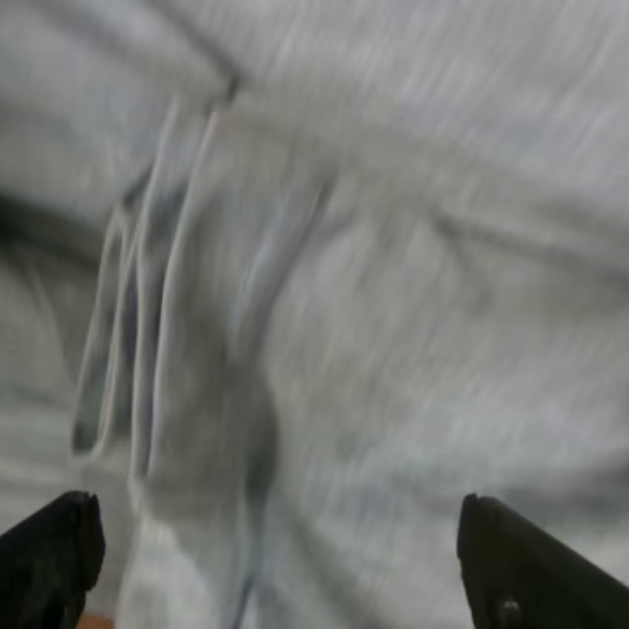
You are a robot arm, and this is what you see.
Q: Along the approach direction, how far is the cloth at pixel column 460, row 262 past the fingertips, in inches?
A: 1.7 in
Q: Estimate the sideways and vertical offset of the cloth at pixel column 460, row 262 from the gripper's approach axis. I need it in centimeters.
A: 3.9 cm to the right, then 3.0 cm up
